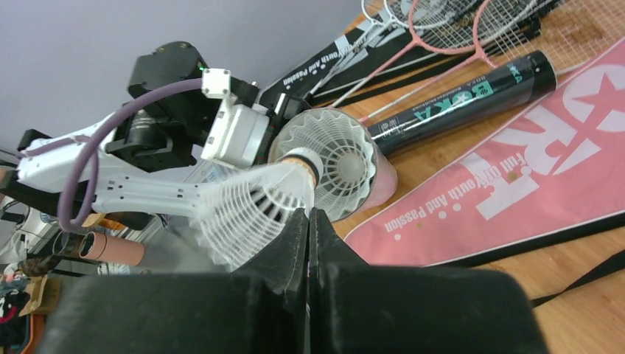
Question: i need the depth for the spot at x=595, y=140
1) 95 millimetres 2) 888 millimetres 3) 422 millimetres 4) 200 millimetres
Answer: 3)

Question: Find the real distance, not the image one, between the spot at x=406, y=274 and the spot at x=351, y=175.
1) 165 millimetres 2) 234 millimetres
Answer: 1)

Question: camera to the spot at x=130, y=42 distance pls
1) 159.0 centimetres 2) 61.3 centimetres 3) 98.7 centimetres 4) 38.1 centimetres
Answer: 2)

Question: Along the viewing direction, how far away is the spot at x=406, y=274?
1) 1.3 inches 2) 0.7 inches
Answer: 1)

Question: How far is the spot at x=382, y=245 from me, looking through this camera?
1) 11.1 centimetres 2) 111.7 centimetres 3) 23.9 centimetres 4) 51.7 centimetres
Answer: 4)

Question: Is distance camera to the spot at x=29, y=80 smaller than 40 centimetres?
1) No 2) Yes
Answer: 1)

